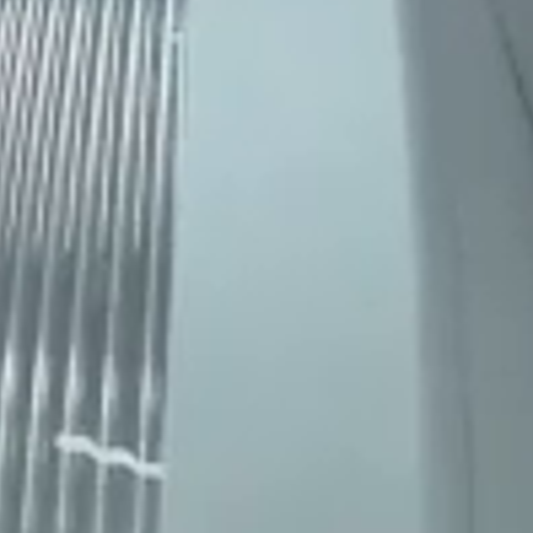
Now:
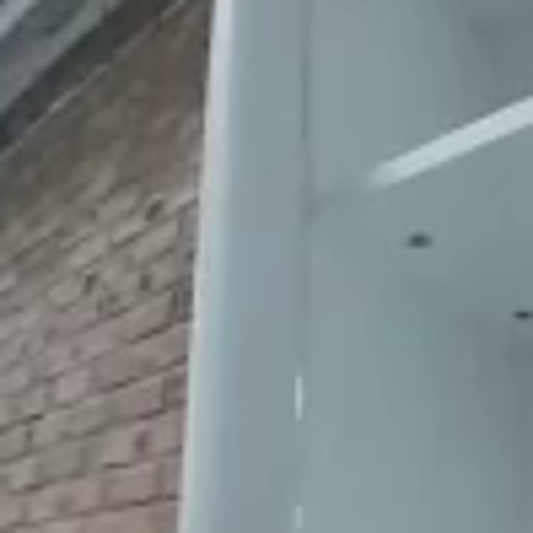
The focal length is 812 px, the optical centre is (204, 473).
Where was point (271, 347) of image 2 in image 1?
moved
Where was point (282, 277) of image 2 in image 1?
moved
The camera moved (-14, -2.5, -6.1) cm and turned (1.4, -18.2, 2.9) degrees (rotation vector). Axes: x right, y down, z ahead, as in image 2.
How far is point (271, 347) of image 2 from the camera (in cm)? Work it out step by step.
Match in image 1: it moved, so can't triangulate
Depth ≈ 11.9 cm
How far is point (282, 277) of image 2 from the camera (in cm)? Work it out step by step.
Match in image 1: it moved, so can't triangulate
Depth ≈ 12.1 cm
